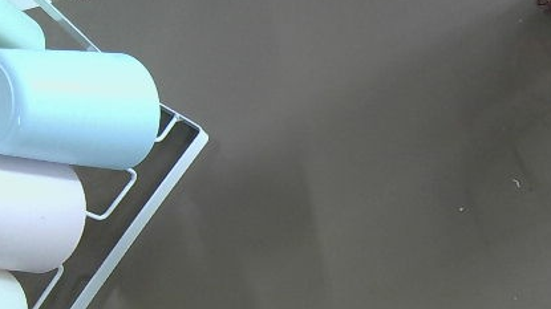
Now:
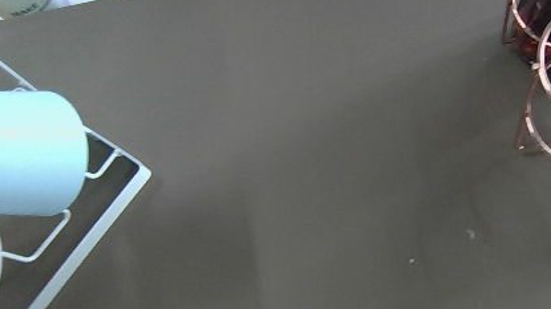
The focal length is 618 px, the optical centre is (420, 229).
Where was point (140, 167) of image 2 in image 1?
[199, 131]
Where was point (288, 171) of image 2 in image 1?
[339, 131]
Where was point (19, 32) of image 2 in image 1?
[77, 11]
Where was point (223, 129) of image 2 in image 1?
[276, 94]
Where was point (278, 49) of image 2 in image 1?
[324, 18]
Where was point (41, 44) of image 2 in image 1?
[100, 21]
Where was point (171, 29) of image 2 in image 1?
[222, 3]
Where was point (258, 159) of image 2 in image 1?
[310, 121]
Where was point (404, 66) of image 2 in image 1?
[444, 29]
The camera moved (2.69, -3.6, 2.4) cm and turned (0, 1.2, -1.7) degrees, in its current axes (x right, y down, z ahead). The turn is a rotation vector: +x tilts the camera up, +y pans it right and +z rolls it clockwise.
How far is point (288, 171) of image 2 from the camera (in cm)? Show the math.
Match in image 1: (339, 131)
Lens distortion: small
Without the rotation = (339, 131) rotated by (0, -1.2, 1.7) degrees = (329, 128)
Disparity in y = 128 - 171 = -43 px
Pixels from centre = 128 - 229 = -101 px
Depth = (focal length · move down - pixels from centre · move ahead) / disparity = (618 · (-3.6) - (-101) · 2.4) / (-43) = (-2224.8 - (-242.4)) / (-43) = -1982.4 / (-43) = 46.1 cm
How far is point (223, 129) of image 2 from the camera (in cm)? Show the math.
Match in image 1: (276, 94)
Lens distortion: small
Without the rotation = (276, 94) rotated by (0, -1.2, 1.7) degrees = (266, 89)
Disparity in x = 266 - 223 = 43 px
Pixels from centre = 266 - 420 = -154 px
Depth = (focal length · move right - pixels from centre · move ahead) / disparity = (618 · 2.69 - (-154) · 2.4) / 43 = (1662.42 - (-369.6)) / 43 = 2032.02 / 43 = 47.3 cm
